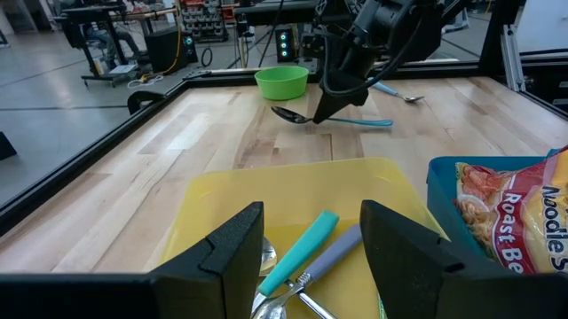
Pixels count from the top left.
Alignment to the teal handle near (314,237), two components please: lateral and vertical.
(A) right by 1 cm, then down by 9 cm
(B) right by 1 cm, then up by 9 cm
A
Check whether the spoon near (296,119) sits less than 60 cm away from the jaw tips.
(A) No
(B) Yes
B
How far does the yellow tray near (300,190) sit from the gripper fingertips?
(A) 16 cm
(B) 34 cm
A
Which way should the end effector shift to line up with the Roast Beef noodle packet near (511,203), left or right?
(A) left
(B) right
B
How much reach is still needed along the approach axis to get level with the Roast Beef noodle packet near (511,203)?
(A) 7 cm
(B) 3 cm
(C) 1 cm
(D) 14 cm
A
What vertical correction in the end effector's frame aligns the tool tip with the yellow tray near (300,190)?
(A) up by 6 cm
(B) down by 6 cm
B
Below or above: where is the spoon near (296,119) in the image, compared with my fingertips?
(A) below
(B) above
B
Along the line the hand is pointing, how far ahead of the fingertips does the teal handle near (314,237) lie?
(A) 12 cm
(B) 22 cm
A
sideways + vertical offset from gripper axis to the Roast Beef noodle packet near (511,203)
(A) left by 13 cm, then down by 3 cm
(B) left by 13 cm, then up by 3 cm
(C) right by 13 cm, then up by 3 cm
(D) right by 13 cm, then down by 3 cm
D
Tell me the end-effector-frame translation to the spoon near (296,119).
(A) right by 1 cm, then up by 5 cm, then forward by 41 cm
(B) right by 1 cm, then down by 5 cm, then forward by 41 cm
B
